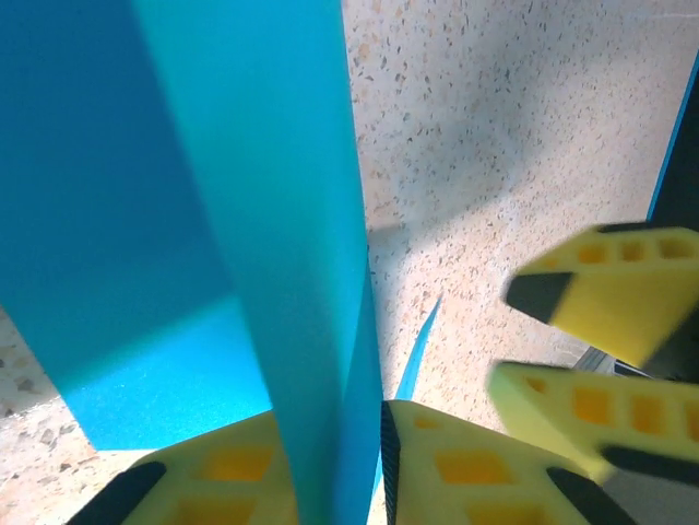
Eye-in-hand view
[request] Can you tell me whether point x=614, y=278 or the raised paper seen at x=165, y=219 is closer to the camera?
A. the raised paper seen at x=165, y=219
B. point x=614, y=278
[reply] A. the raised paper seen at x=165, y=219
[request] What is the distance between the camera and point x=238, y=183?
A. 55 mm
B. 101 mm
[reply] B. 101 mm
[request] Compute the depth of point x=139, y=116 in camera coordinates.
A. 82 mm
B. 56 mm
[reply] A. 82 mm
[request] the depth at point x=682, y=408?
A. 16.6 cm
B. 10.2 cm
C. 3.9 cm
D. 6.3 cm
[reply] B. 10.2 cm
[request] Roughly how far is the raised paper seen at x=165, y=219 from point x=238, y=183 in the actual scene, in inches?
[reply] 0.7 in
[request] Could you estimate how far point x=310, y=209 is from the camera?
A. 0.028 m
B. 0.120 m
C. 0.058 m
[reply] B. 0.120 m
